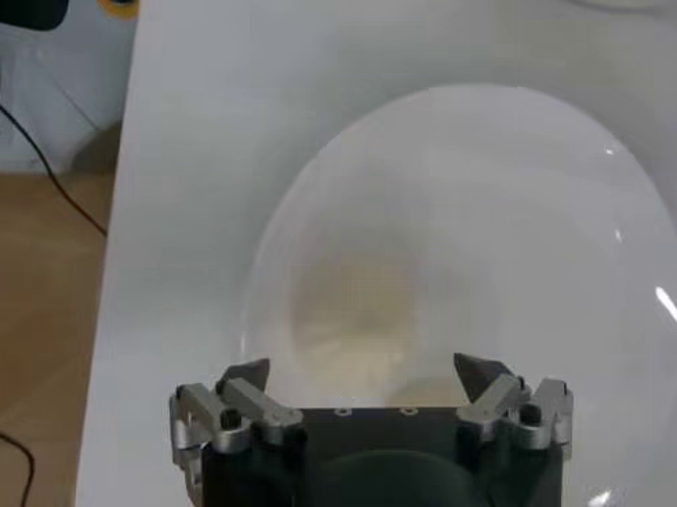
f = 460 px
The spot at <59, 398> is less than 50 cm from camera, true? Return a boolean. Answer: False
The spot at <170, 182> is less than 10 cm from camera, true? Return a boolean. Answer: False
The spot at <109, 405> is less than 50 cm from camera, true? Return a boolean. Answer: True
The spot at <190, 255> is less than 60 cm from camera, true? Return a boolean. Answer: True
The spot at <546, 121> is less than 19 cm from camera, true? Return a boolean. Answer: False
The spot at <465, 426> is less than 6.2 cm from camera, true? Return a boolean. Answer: False
